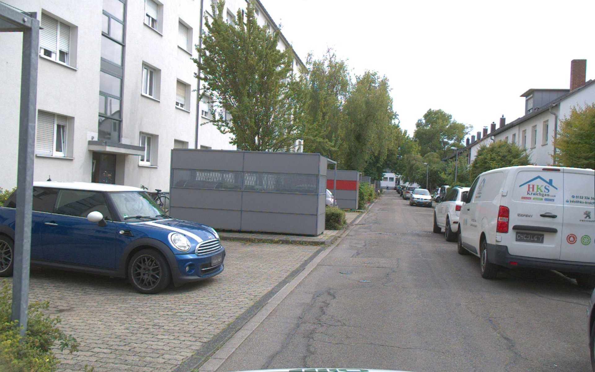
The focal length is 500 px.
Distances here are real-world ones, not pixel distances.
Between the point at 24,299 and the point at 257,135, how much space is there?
54.9 ft

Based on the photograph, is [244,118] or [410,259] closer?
[410,259]

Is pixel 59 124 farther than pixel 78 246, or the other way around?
pixel 59 124

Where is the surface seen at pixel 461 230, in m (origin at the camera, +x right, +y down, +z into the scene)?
(3.76, 1.08, 11.86)

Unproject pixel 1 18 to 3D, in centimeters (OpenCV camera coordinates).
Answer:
(-155, -81, 257)

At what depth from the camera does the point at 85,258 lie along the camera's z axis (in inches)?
284

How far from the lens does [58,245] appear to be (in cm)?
730

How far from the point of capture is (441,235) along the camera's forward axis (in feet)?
53.5

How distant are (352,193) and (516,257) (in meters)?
22.3

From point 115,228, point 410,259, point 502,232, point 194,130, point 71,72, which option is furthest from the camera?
point 194,130

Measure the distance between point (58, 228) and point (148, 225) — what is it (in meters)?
1.39

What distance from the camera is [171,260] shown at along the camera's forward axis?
22.7ft

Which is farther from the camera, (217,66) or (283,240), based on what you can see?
(217,66)

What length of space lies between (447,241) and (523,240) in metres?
6.70

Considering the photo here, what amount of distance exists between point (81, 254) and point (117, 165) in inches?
522

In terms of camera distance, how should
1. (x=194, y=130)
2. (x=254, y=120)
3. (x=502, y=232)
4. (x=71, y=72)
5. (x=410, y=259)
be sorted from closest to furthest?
(x=502, y=232)
(x=410, y=259)
(x=71, y=72)
(x=254, y=120)
(x=194, y=130)

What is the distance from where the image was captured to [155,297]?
667 cm

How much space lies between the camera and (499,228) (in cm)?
802

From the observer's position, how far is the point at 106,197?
7.47 meters

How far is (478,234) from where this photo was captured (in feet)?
31.7

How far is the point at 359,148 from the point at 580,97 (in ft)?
67.5

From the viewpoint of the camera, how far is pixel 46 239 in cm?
732

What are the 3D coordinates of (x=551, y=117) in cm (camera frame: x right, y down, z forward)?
(1441, -361, 2897)
